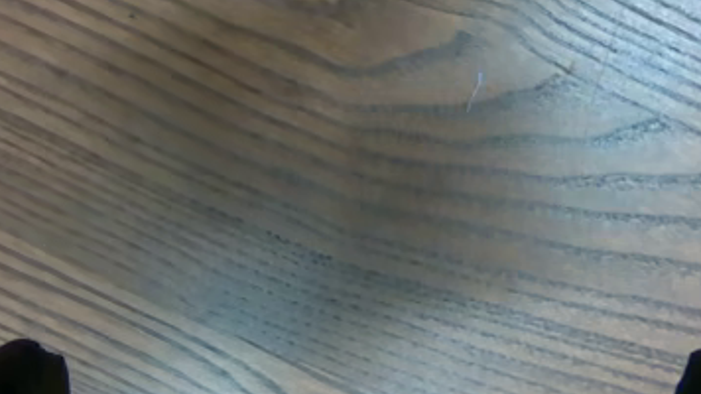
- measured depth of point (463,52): 7.2in
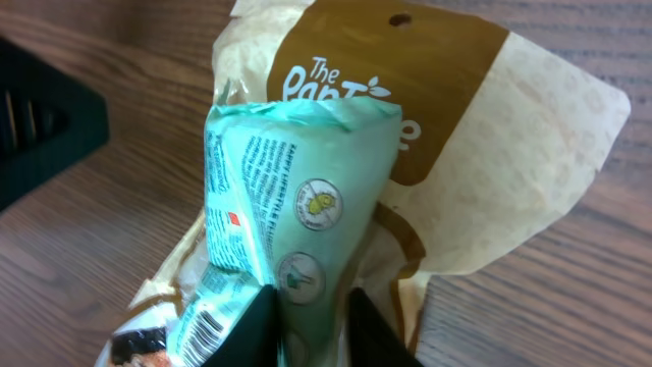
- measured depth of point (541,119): 4.2in
